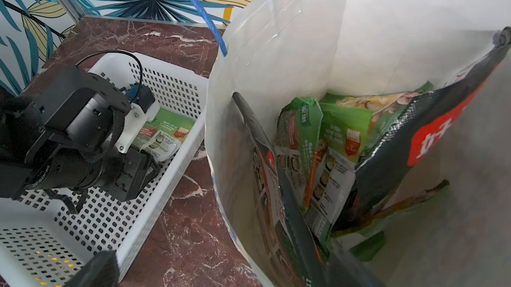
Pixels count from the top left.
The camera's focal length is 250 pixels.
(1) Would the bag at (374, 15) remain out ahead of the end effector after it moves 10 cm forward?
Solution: Yes
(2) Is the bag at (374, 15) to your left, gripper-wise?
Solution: No
